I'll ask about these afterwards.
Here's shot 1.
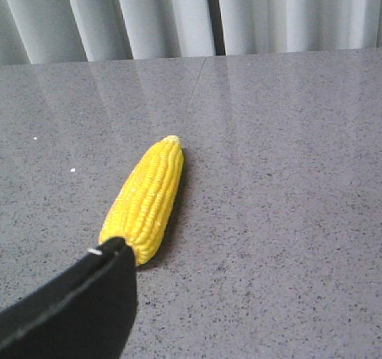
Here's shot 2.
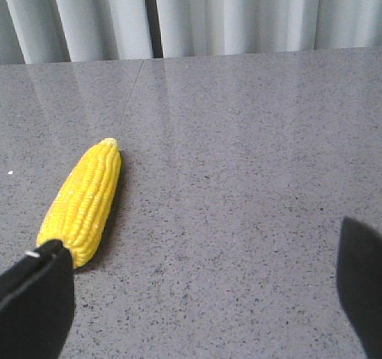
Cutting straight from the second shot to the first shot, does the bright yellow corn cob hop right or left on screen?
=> Right
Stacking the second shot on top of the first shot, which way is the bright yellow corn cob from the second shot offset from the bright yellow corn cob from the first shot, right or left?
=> Left
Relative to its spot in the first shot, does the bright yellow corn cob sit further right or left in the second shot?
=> Left
